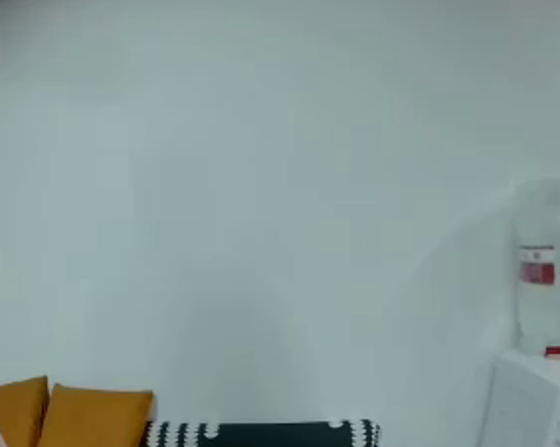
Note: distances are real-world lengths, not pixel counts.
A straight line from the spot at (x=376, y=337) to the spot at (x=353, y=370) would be 13.2 centimeters long.
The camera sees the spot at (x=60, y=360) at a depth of 85.4 centimeters.
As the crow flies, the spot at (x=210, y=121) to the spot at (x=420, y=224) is 75.0 centimeters.
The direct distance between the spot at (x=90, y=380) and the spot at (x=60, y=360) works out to 15.7 centimeters.
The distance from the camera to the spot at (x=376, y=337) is 97.3 centimeters.
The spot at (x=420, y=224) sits 103.1 centimeters from the camera.
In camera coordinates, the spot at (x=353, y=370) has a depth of 95.3 centimeters.
